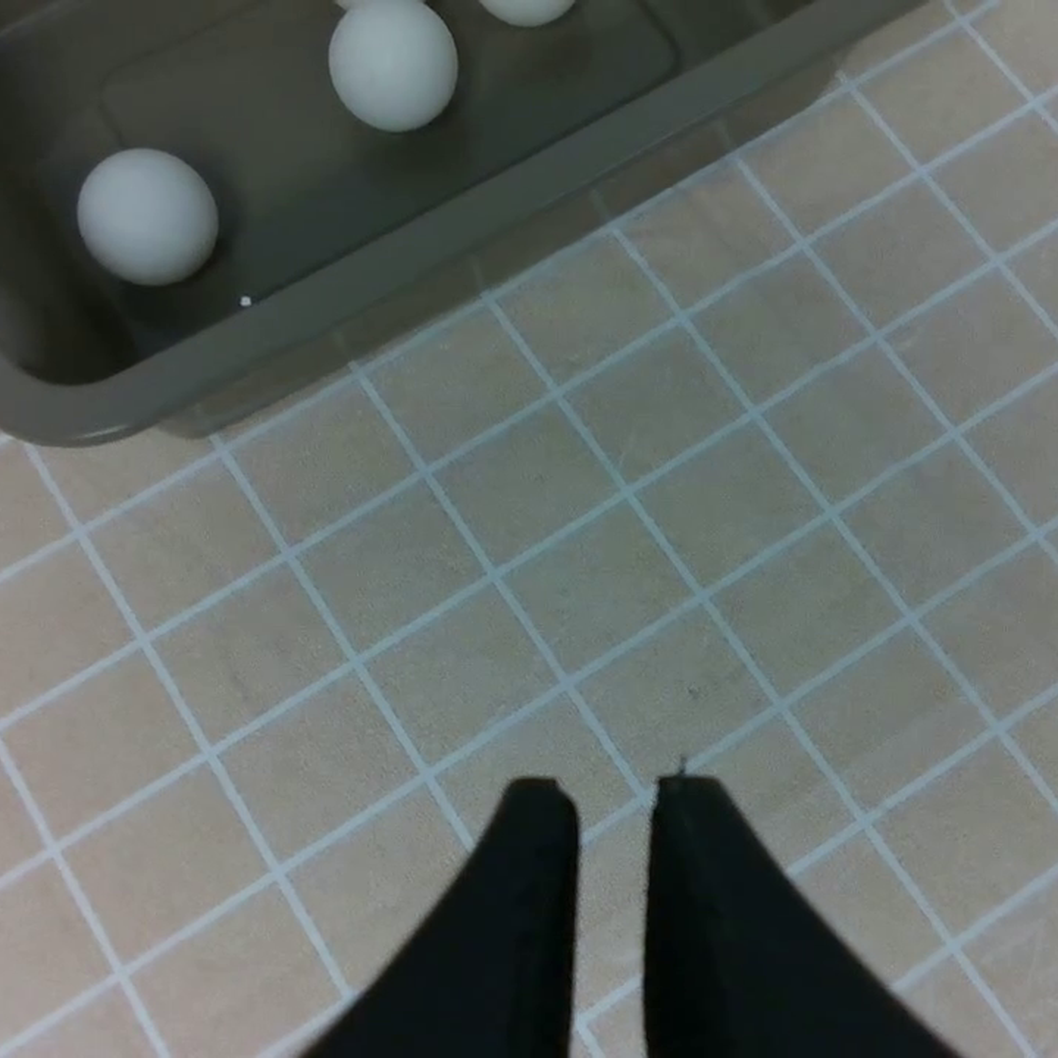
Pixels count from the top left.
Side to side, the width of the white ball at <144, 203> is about 0.039 meters.
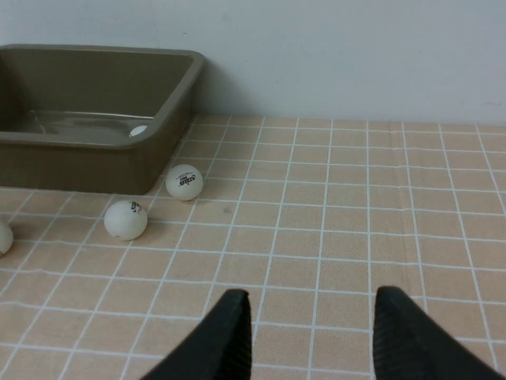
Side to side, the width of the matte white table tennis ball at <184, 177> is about 0.039 meters.
